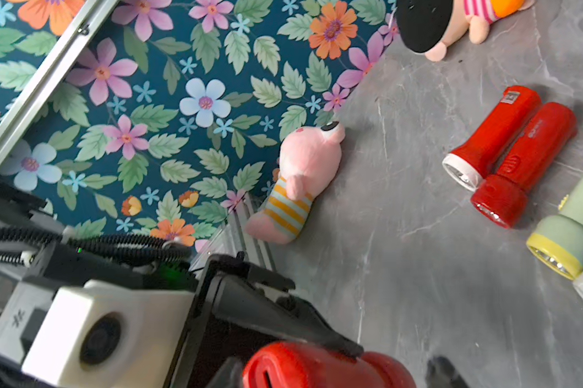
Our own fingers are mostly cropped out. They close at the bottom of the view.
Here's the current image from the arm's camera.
- What's the distance between the gripper's fingertips and the red flashlight seen at (501, 197) (centimeters)? Digits only.
= 29.6
